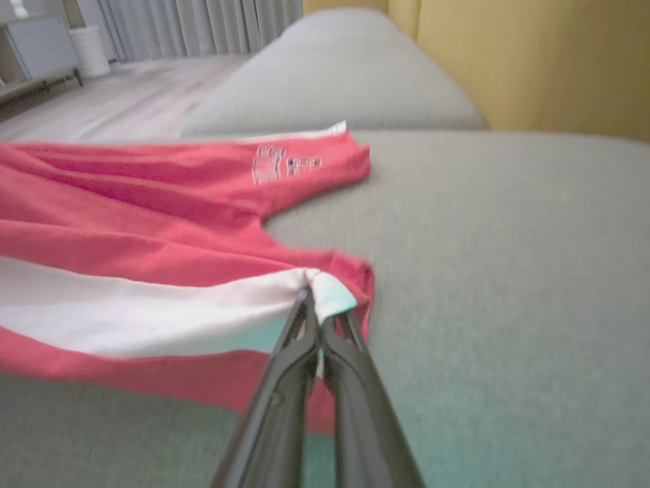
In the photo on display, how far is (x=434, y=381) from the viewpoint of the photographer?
0.150m

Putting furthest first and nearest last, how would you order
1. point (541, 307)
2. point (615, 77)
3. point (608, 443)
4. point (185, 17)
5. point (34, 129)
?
point (185, 17) > point (34, 129) > point (615, 77) > point (541, 307) > point (608, 443)

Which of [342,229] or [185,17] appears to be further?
[185,17]

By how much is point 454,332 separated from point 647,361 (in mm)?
90

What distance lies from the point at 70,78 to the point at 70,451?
11.968 feet

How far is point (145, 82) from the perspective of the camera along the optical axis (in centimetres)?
259.6

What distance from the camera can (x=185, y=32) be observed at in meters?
3.331

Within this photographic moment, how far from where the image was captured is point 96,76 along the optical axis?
9.402 feet

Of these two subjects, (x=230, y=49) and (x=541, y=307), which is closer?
(x=541, y=307)

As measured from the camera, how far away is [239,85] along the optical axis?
2.361 feet

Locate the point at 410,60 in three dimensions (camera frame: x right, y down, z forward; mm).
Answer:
(205, -437, 837)

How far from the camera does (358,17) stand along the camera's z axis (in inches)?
68.39

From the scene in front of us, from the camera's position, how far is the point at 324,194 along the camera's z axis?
0.890 feet

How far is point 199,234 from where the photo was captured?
197mm

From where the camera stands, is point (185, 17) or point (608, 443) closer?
point (608, 443)

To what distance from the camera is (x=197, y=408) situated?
14.5 centimetres

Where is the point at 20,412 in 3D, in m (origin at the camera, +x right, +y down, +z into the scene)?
(-0.147, 0.081, 0.146)

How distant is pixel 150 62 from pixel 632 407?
4.068 metres

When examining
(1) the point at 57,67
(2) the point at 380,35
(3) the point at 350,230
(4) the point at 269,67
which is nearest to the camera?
(3) the point at 350,230

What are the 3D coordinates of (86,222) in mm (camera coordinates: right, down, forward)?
(-137, -12, 188)

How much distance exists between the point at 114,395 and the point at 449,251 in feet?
0.665

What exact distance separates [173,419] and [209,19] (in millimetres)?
3957

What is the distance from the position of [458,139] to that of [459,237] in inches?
7.21
